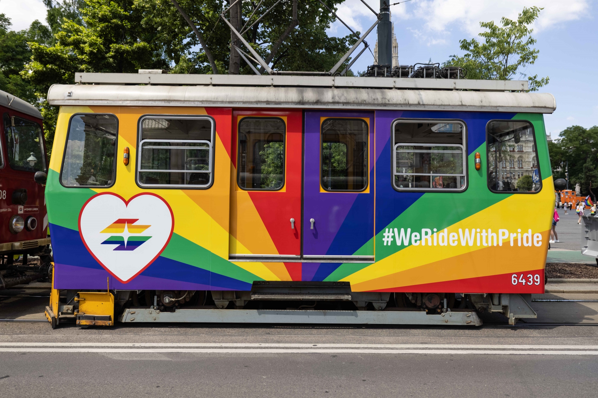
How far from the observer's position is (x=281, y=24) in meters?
13.5

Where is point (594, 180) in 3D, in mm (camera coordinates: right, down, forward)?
(54196, -3474, 76000)

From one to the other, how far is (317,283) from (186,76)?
134 inches

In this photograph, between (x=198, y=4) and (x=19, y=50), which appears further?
(x=19, y=50)

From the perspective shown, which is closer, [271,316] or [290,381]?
[290,381]

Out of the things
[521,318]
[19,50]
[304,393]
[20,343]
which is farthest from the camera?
[19,50]

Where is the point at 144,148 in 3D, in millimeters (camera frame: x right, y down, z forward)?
(-2088, -688, 5605)

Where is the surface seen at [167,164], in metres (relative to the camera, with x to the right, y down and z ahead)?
(-1.78, -0.47, 5.59)

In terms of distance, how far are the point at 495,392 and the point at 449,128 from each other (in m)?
3.35

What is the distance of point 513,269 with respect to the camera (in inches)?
220

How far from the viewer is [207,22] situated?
13.0 metres

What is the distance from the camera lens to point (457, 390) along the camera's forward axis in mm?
3902

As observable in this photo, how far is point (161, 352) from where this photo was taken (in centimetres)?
478

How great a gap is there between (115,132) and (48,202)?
1283 millimetres

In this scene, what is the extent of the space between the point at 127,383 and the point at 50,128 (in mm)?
15467

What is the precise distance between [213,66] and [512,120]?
8.13m

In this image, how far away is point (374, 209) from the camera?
221 inches

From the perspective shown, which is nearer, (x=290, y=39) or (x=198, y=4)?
(x=198, y=4)

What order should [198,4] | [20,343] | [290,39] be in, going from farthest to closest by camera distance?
1. [290,39]
2. [198,4]
3. [20,343]

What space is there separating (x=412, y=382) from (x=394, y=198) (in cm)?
238

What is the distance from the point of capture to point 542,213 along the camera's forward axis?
18.4 ft

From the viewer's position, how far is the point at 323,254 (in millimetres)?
5609

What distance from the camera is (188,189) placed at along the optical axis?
5586 millimetres
